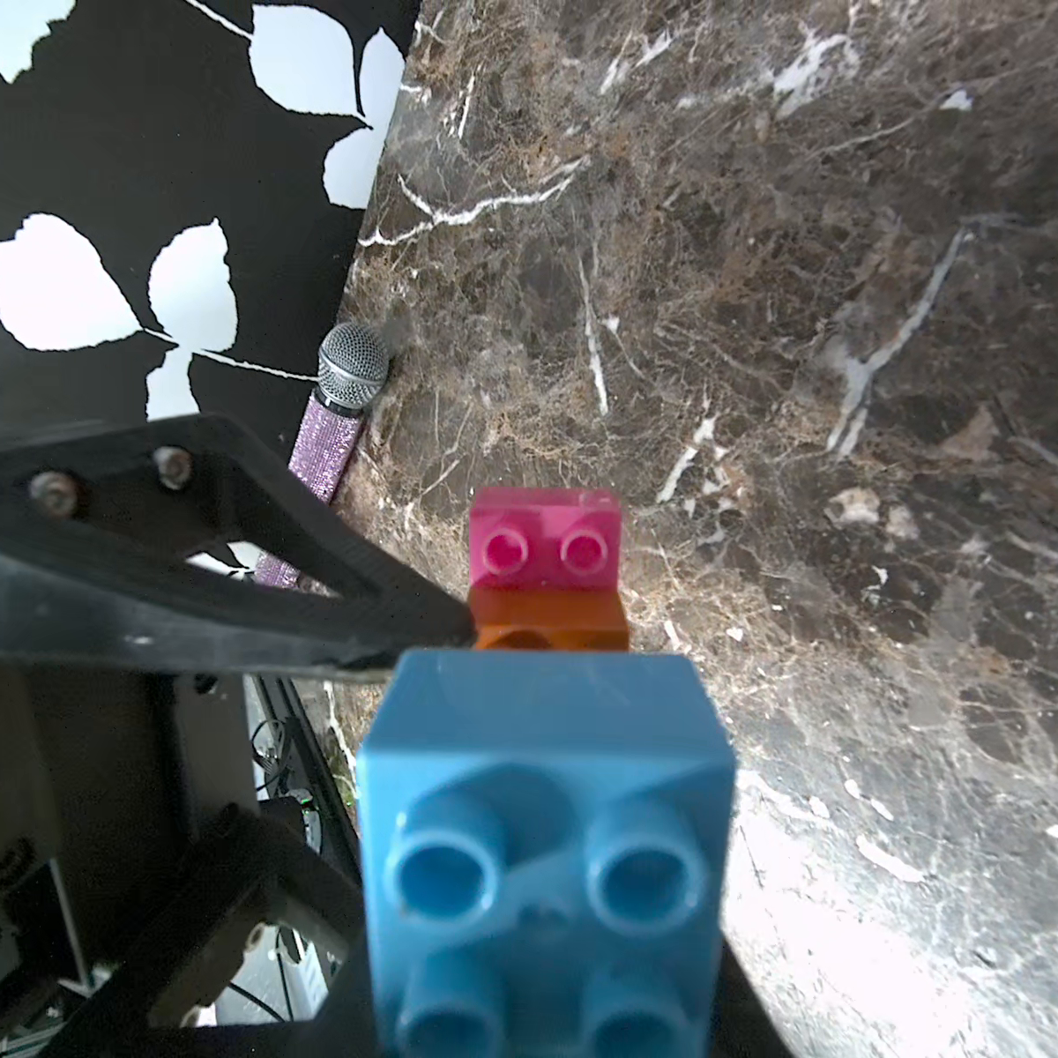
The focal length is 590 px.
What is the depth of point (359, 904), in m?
0.141
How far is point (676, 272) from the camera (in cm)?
26.4
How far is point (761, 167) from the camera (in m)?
0.238
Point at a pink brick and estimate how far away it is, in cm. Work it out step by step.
Position in the image: (542, 534)
Edges: (470, 536), (620, 541)
Size in pixels = √((620 - 470)² + (541 - 536)²) = 150 px
Actual size ≈ 3.1 cm
Distance = focal length · actual size / size in pixels = 590 · 3.1 / 150 = 12.2 cm
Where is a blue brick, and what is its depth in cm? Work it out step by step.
Position in the image: (542, 769)
Edges: (363, 854), (725, 854)
Size in pixels = 725 - 363 = 362 px
Actual size ≈ 3.1 cm
Distance = focal length · actual size / size in pixels = 590 · 3.1 / 362 = 5.1 cm
